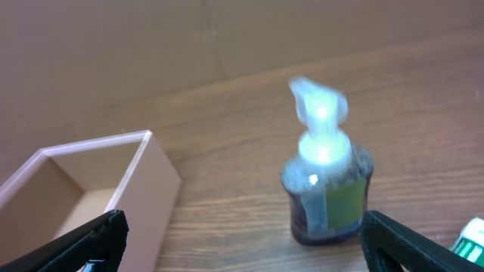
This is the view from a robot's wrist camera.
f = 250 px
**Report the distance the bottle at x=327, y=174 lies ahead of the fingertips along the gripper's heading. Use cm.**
9.5 cm in the pointing direction.

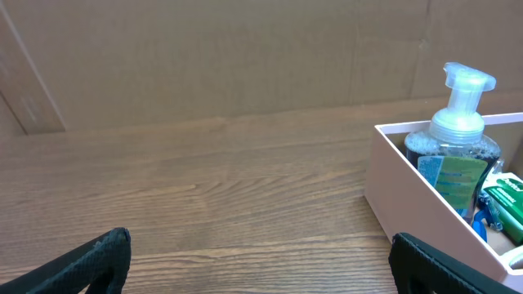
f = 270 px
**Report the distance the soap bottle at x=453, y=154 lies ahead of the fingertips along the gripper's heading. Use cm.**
15.0 cm in the pointing direction.

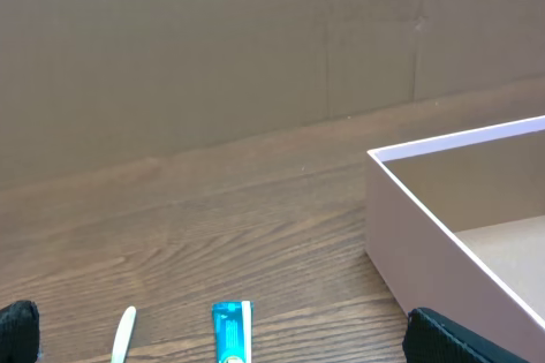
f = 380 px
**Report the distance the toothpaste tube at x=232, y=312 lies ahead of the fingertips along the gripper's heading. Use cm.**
15.5 cm in the pointing direction.

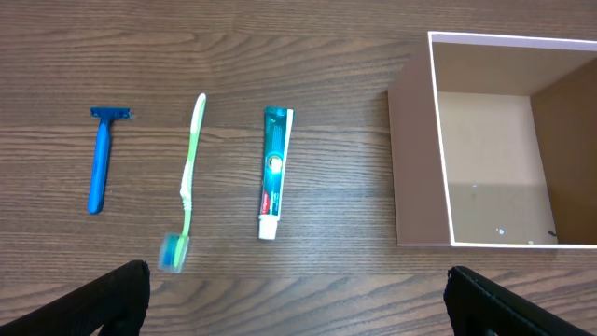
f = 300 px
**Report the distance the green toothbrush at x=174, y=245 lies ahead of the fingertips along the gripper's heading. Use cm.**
15.7 cm in the pointing direction.

